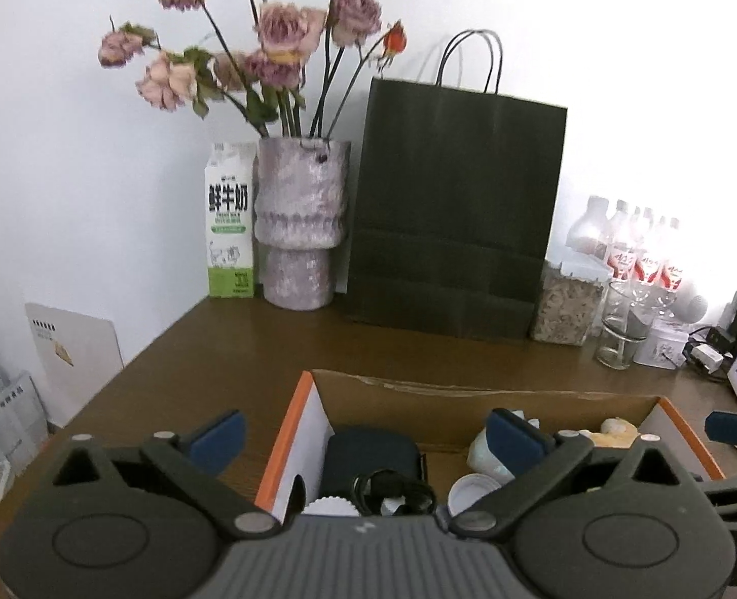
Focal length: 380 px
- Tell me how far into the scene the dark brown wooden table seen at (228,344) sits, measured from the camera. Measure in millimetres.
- around 436 millimetres
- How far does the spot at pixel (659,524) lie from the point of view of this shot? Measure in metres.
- around 0.043 metres
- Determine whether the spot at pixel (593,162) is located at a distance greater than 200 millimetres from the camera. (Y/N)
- Y
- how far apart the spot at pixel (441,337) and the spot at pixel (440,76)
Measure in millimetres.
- around 363 millimetres
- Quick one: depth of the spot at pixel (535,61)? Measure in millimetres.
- around 450 millimetres
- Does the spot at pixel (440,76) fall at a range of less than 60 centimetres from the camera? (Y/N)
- Y
